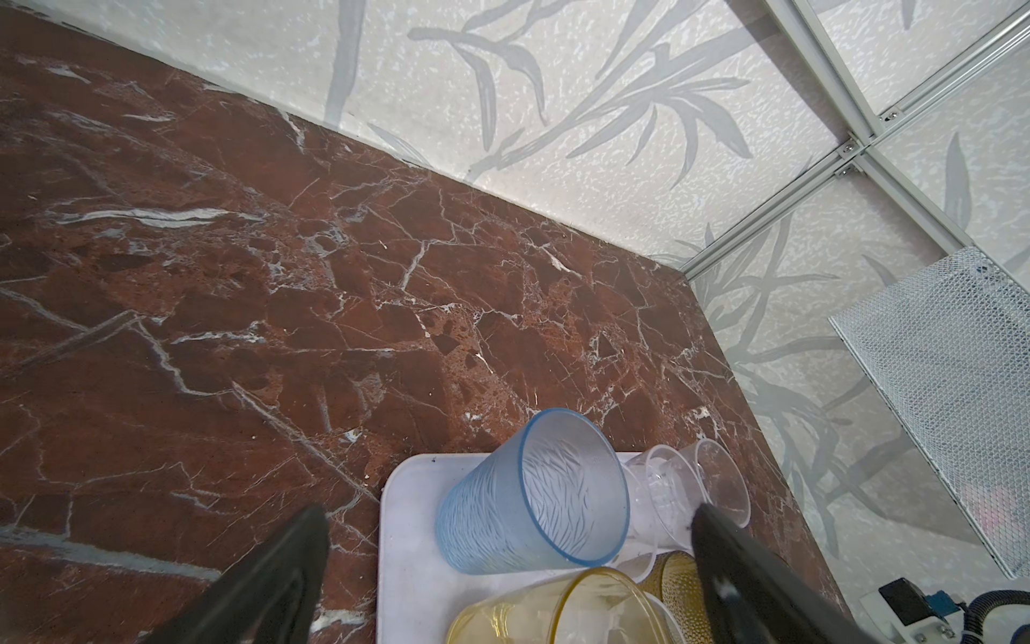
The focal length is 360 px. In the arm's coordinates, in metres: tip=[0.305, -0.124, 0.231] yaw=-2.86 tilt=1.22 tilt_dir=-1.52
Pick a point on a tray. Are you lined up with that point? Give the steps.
Tray: at (424, 591)
Spot straight below the gripper: (327, 597)
Error right in the picture ≈ 0.065 m
Error up in the picture ≈ 0.005 m
Picture right, in the arm's axes = (cos(yaw), sin(yaw)) = (cos(-2.86), sin(-2.86)) = (-0.961, -0.278)
Picture up, in the arm's axes = (-sin(yaw), cos(yaw)) = (0.278, -0.961)
Move = error right × picture right + error up × picture up = 0.065 × (-0.961, -0.278) + 0.005 × (0.278, -0.961) = (-0.061, -0.023) m
Target = tip + move = (0.305, -0.124) + (-0.061, -0.023) = (0.244, -0.147) m
Distance to move = √((-0.061)² + (-0.023)²) = 0.065 m
Lined up (within 0.02 m)? 0.065 ≥ 0.02, so no
